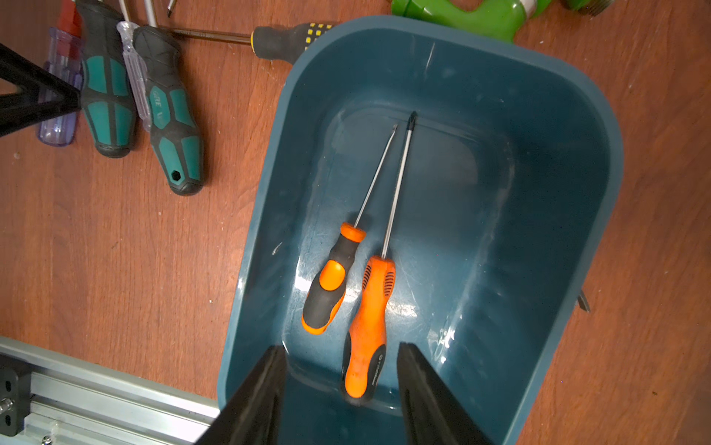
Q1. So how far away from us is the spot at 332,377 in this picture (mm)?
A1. About 204 mm.

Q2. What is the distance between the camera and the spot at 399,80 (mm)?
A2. Estimated at 153 mm.

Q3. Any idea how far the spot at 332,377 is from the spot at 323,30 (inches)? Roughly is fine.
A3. Somewhere around 9 in.

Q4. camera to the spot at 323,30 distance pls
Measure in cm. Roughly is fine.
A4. Close to 16 cm.

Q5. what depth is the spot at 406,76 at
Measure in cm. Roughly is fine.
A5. Somewhere near 15 cm.

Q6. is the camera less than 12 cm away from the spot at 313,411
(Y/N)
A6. N

